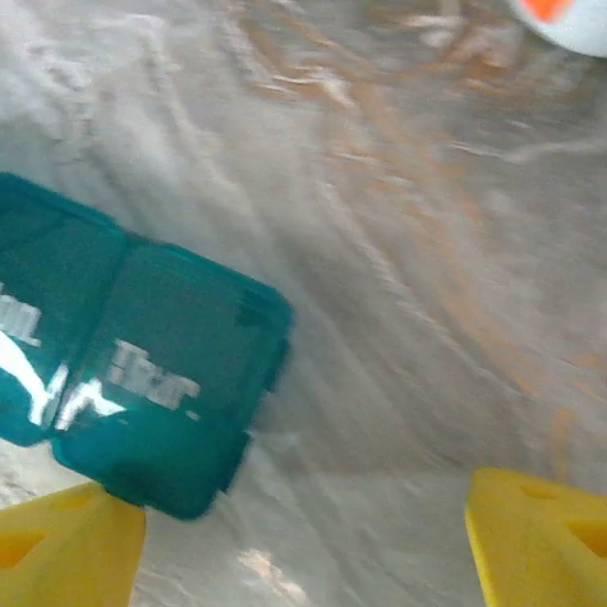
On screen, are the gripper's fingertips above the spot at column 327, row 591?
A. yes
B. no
A
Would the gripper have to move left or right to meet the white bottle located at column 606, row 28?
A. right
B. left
A
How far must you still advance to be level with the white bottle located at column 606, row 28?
1.0 in
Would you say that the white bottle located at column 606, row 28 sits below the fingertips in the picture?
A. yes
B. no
B
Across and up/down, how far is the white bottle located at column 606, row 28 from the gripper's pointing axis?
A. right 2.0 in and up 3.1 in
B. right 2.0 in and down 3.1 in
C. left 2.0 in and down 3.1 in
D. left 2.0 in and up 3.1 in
A
